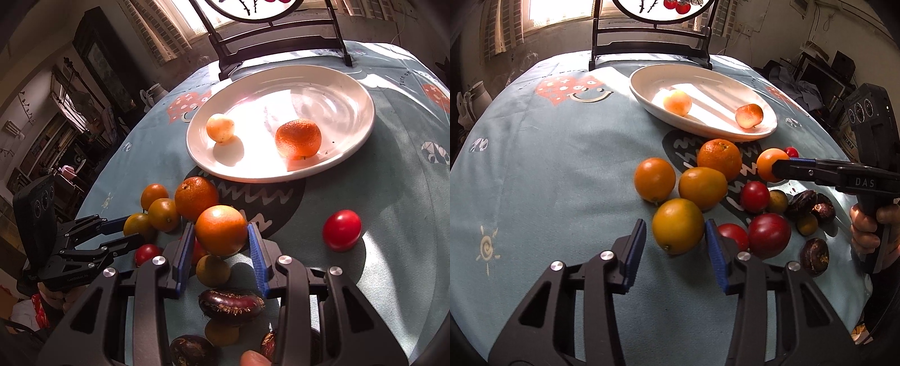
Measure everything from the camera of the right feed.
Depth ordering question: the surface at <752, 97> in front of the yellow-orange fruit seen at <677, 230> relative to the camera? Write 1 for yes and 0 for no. 0
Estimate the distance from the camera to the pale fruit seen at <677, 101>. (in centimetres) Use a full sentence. The photo places the pale fruit seen at <677, 101> at a depth of 20.5 centimetres.
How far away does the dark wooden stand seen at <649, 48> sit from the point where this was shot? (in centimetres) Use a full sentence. The distance from the camera to the dark wooden stand seen at <649, 48> comes out to 39.7 centimetres.
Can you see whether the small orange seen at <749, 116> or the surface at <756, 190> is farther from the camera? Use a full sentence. Between the small orange seen at <749, 116> and the surface at <756, 190>, the object deeper in the scene is the small orange seen at <749, 116>.
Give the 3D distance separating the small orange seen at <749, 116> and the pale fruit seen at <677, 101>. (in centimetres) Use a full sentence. The straight-line distance between the small orange seen at <749, 116> and the pale fruit seen at <677, 101> is 10.4 centimetres.
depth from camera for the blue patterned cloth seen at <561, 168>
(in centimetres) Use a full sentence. The z-distance from the camera to the blue patterned cloth seen at <561, 168> is 15.1 centimetres.
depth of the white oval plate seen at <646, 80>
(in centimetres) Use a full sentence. The camera depth at the white oval plate seen at <646, 80> is 26.8 centimetres.
